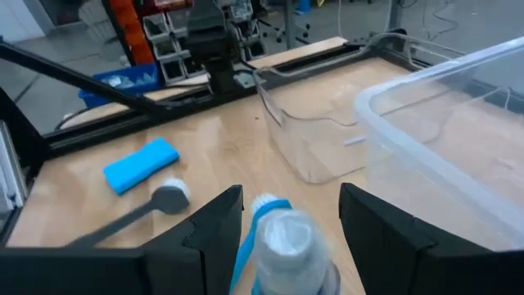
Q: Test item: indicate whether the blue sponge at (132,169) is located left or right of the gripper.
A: Left
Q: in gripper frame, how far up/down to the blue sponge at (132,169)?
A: 11.0cm down
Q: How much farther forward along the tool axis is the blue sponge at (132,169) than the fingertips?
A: 26.4cm
